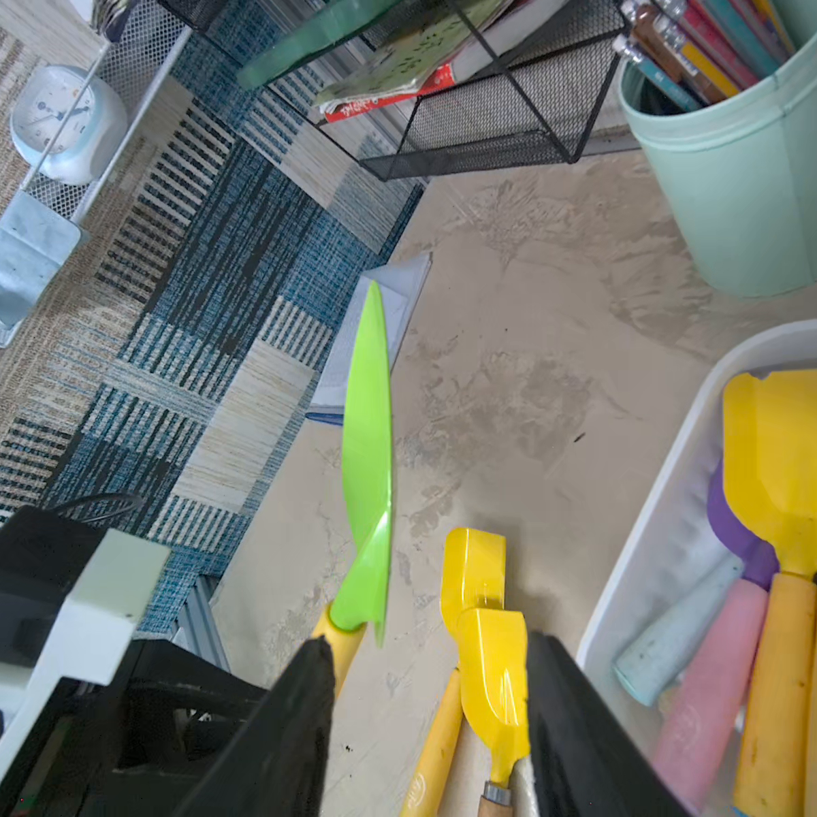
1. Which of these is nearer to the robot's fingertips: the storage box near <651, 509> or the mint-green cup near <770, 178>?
the storage box
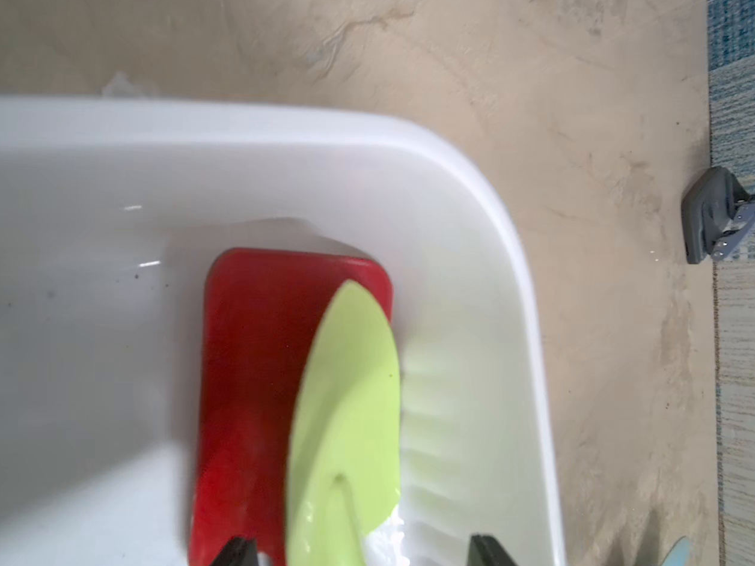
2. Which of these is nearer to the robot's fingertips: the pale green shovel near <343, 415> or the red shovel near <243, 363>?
the pale green shovel
